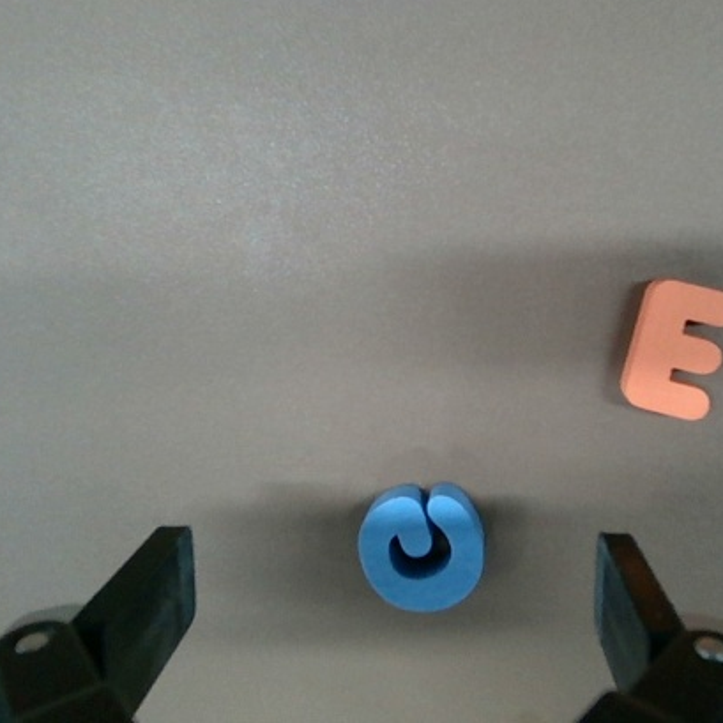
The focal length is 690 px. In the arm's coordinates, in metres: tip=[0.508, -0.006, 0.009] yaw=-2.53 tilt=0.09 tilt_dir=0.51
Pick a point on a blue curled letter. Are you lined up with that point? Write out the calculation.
Blue curled letter: pixel (419, 541)
Going straight down, the gripper lands at: (400, 550)
Error right in the picture ≈ 0.005 m
Error up in the picture ≈ 0.003 m
Picture right, in the arm's axes = (cos(yaw), sin(yaw)) = (cos(-2.53), sin(-2.53)) = (-0.819, -0.574)
Picture up, in the arm's axes = (-sin(yaw), cos(yaw)) = (0.574, -0.819)
Move = error right × picture right + error up × picture up = 0.005 × (-0.819, -0.574) + 0.003 × (0.574, -0.819) = (-0.002, -0.005) m
New position = tip + move = (0.508, -0.006) + (-0.002, -0.005) = (0.506, -0.011) m
Distance to move = √((-0.002)² + (-0.005)²) = 0.005 m
Lined up (within 0.02 m)? 0.005 < 0.02, so yes
